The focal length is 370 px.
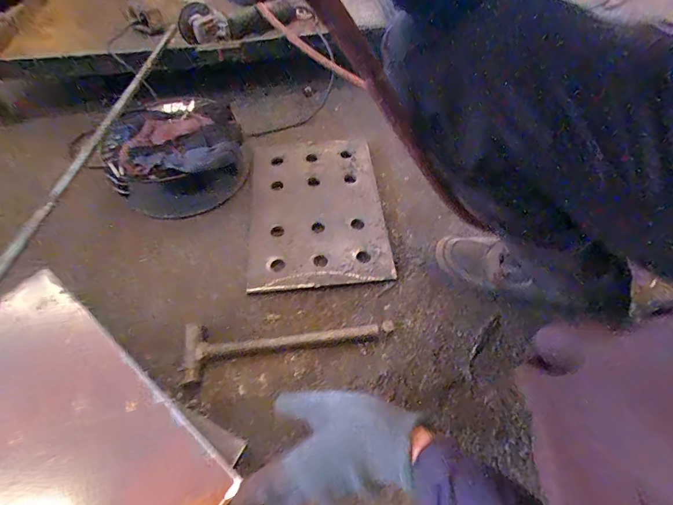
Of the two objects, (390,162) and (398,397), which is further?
(390,162)

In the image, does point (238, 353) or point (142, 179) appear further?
point (142, 179)

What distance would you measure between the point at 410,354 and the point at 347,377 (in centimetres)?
10.0

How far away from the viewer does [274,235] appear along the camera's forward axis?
0.674 metres

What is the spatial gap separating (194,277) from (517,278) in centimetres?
51.3

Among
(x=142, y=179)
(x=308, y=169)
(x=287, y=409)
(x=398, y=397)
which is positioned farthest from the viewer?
(x=308, y=169)

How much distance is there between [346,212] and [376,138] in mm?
220

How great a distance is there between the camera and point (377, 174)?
758mm

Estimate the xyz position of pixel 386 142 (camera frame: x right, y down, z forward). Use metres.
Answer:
(0.109, -0.242, 0.805)

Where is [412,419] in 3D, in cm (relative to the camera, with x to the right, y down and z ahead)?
(6.0, 13.1, 28.8)

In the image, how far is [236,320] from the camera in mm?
578

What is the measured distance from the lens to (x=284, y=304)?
0.600 metres

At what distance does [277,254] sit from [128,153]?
0.323 metres

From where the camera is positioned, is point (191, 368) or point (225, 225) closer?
point (191, 368)

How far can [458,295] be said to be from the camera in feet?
1.871

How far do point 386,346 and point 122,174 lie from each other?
55.7 centimetres

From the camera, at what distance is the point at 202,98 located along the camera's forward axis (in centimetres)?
77.8

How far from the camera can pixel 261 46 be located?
710 mm

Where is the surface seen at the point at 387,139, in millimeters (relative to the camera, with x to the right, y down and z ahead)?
(112, -248, 807)

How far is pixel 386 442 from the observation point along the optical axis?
28.1cm

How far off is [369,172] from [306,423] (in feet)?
1.832

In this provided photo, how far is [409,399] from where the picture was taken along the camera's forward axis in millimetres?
497

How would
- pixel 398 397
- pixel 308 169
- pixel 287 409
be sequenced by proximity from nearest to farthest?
pixel 287 409, pixel 398 397, pixel 308 169
